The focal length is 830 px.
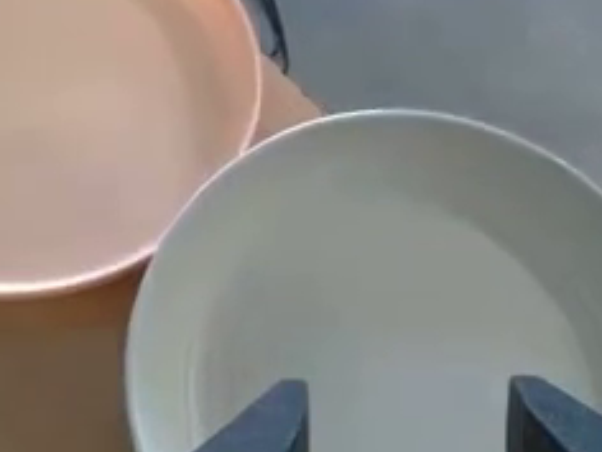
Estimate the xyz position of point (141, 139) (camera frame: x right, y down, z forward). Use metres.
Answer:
(-0.065, -0.035, 0.345)

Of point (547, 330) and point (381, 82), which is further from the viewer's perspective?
point (381, 82)

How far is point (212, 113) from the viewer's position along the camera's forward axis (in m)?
0.35

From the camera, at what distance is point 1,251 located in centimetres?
31.8

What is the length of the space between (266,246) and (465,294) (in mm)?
76

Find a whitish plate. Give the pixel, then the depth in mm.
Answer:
(424,374), 290 mm

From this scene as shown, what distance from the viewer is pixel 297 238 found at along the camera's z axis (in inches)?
11.90

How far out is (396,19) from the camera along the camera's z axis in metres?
1.66

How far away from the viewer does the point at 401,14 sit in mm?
1666

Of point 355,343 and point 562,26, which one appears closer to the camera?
point 355,343

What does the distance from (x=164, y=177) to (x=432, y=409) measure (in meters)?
0.14

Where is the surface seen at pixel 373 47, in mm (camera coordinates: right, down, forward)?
(142, -344, 1622)

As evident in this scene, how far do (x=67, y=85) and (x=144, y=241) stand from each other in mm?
80

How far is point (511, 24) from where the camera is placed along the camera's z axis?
5.546ft

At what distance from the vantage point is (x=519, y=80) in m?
1.63

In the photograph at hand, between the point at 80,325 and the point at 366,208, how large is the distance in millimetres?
115

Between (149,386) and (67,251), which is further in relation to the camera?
(67,251)

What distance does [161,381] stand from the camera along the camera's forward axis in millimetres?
260
